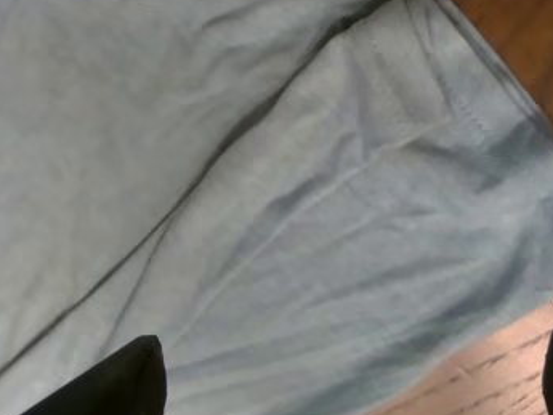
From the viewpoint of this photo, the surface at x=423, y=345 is 22.5cm away.
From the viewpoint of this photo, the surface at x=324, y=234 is 22.2cm away.
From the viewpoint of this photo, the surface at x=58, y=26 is 22.5cm away.
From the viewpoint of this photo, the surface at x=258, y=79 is 21.0cm away.
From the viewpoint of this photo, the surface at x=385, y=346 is 23.0cm away.
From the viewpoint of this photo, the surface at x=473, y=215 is 20.2cm away.
